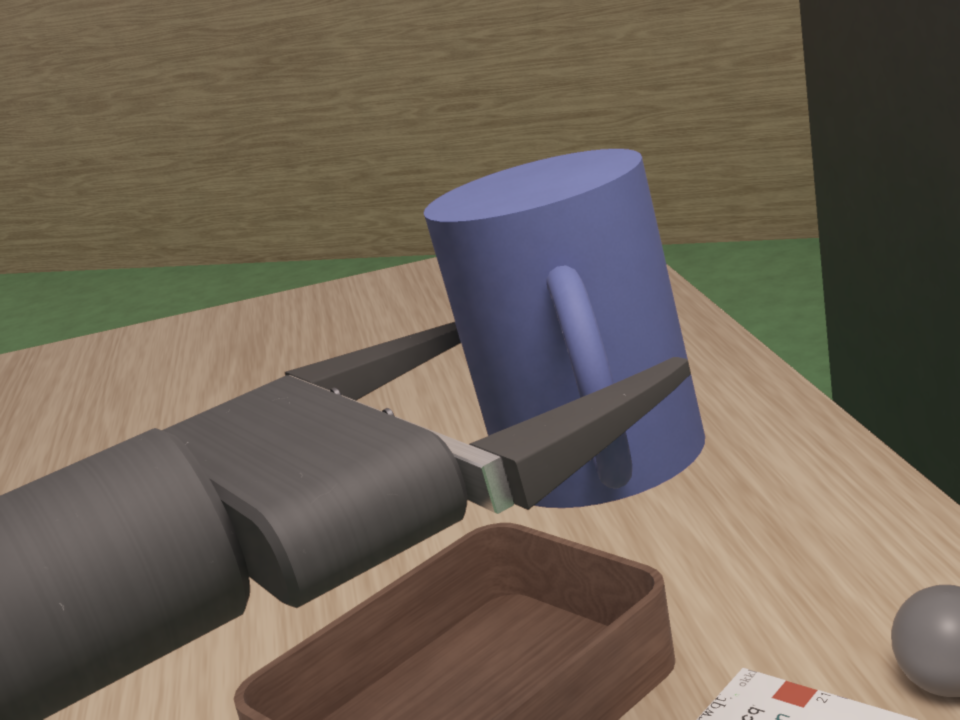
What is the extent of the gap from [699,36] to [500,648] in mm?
2735

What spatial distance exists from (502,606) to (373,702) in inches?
4.40

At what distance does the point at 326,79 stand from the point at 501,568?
311.4cm

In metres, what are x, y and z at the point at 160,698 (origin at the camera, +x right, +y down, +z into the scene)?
(-0.197, 0.209, 0.782)

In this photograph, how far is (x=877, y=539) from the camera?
80.5 cm

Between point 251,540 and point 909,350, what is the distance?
1.302 metres

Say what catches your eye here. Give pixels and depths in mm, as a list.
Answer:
- mug (514, 322): 378 mm

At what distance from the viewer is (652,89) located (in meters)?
3.351

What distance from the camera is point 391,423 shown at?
331mm

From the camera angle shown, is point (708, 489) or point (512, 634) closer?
point (512, 634)

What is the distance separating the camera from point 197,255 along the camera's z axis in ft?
13.767

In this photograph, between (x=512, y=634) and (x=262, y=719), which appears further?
(x=512, y=634)

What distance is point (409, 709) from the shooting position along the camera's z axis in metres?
0.721

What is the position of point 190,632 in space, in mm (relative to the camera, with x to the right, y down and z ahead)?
(-73, 69, 320)

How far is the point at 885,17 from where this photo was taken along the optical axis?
1355 mm

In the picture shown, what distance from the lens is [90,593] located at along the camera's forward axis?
299 mm

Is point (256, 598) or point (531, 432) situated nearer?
point (531, 432)

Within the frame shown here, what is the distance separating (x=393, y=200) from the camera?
149.92 inches
